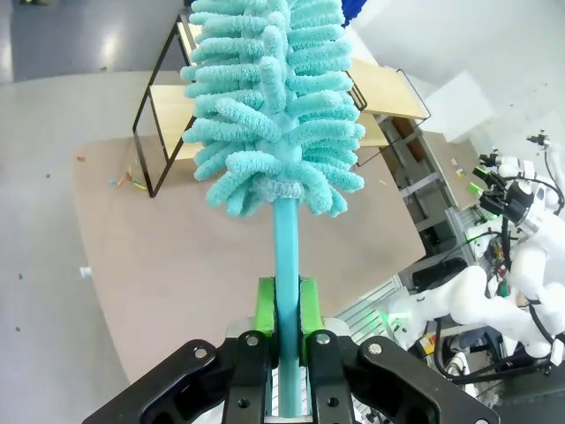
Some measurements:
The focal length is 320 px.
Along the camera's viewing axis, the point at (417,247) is 49.2 in out.
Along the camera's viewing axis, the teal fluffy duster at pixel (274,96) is 4.4 in out.
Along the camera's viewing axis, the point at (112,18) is 71.2 in out.
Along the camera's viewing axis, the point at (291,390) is 5.0 in out.
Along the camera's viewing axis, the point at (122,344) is 21.7 in out.
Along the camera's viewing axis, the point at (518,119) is 102.9 in out.
